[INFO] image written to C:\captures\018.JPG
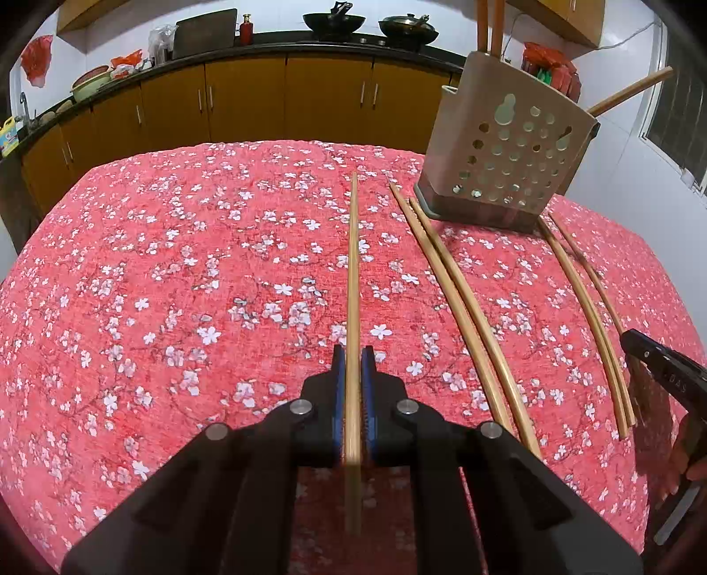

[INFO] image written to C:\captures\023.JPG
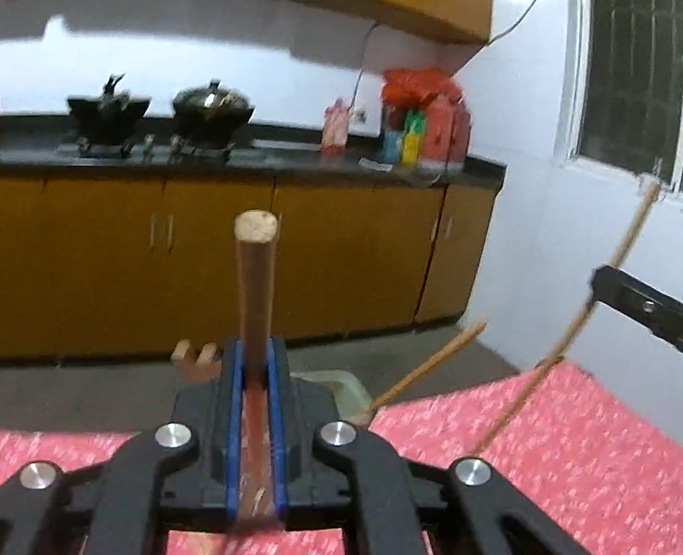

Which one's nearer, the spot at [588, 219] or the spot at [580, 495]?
Comparing the spot at [588, 219] and the spot at [580, 495], the smaller distance from the camera belongs to the spot at [580, 495].
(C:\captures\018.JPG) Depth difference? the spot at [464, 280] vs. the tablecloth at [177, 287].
Along the viewing axis, the spot at [464, 280] lies beyond the tablecloth at [177, 287] by 2.5 centimeters.
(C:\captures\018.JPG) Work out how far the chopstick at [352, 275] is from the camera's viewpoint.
In camera coordinates, the chopstick at [352, 275] has a depth of 16.0 centimeters.
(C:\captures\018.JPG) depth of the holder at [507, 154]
The camera is separated from the holder at [507, 154] by 16.6 centimeters.
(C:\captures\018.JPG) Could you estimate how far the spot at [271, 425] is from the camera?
Measured from the camera, the spot at [271, 425] is 6.8 centimeters away.
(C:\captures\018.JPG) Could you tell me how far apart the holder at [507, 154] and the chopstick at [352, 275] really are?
Going straight from the holder at [507, 154] to the chopstick at [352, 275] covers 15.3 centimeters.
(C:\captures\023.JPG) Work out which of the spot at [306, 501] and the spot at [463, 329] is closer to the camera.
Between the spot at [306, 501] and the spot at [463, 329], the one that comes first in depth is the spot at [306, 501].
